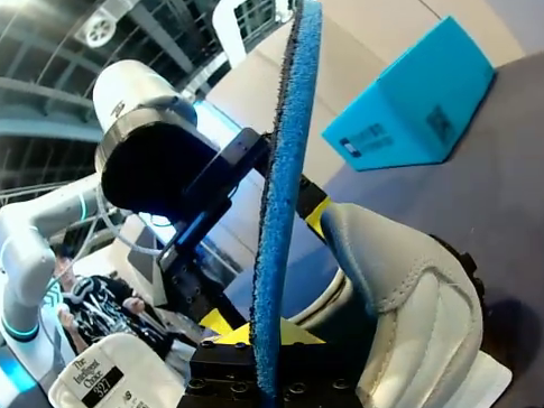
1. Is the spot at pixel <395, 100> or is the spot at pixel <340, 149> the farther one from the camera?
the spot at pixel <340, 149>
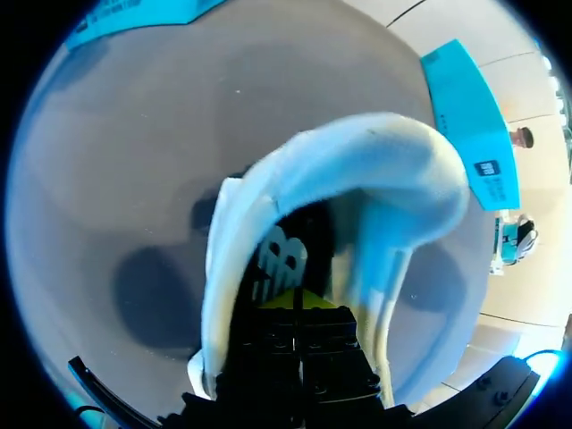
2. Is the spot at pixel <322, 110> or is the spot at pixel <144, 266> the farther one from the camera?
the spot at pixel <322, 110>
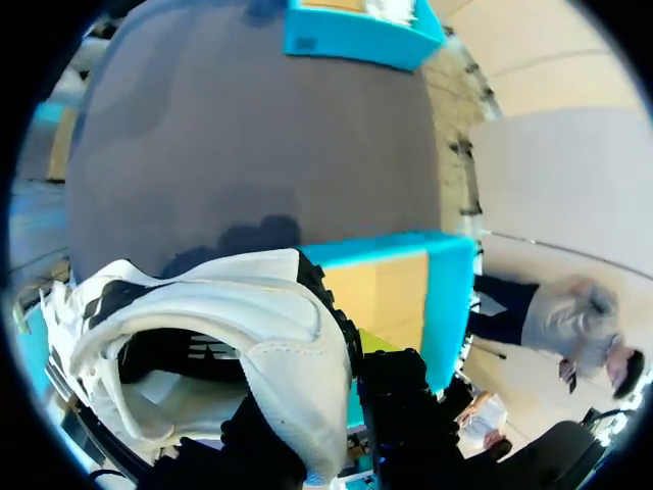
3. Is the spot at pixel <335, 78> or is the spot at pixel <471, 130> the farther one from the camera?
the spot at pixel <471, 130>
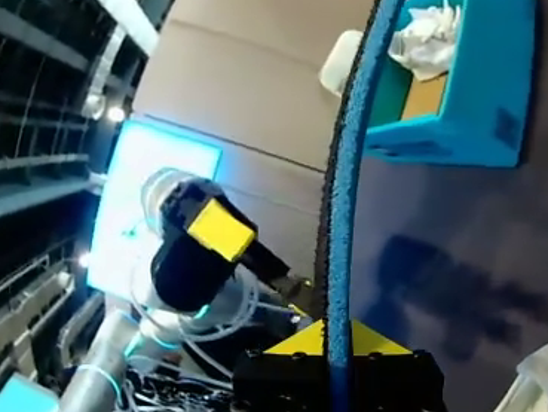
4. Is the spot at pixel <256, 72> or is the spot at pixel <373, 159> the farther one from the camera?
the spot at pixel <256, 72>
